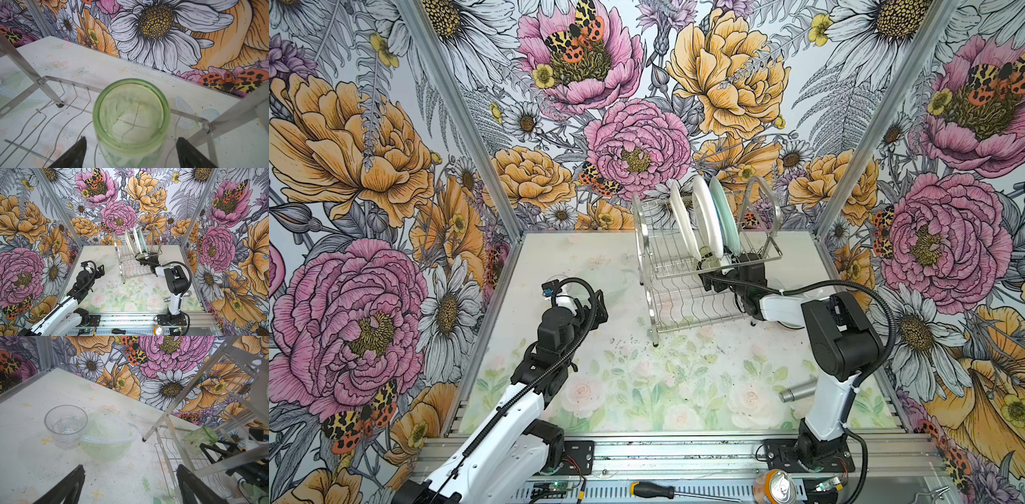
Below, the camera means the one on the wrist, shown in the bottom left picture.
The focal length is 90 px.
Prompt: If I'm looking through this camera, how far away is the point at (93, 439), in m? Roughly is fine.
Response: 0.30 metres

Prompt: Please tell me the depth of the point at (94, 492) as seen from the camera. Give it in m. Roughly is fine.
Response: 0.23 metres

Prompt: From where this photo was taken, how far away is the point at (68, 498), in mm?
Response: 76 millimetres

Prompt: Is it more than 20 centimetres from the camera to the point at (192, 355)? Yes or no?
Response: yes

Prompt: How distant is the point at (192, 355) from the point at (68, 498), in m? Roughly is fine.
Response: 0.58 metres

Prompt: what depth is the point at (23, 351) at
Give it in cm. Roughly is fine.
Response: 35 centimetres

